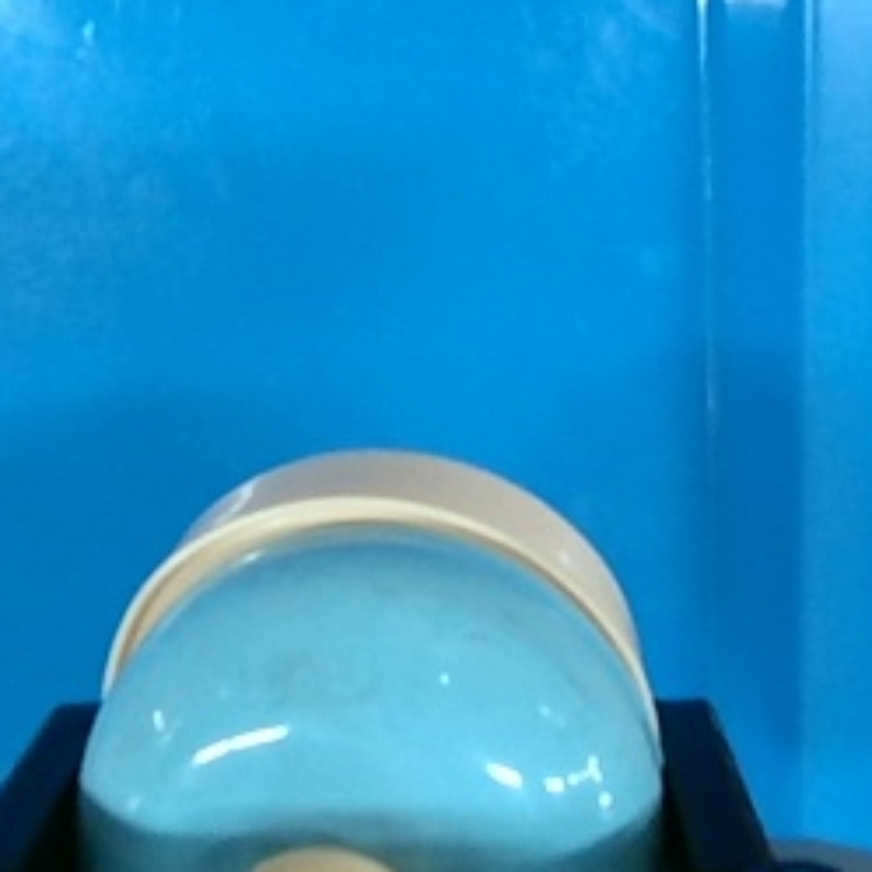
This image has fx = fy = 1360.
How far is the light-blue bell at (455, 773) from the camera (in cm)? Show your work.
Physical size ≈ 5.4 cm
Edges: (82, 773), (660, 773)
Apparent size = 660 - 82 = 578 px
Distance from the camera = focal length × physical size / apparent size = 1360 × 5.4 / 578 = 12.7 cm
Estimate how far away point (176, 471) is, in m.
0.245
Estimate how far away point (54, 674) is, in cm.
25.3
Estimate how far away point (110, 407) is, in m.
0.244
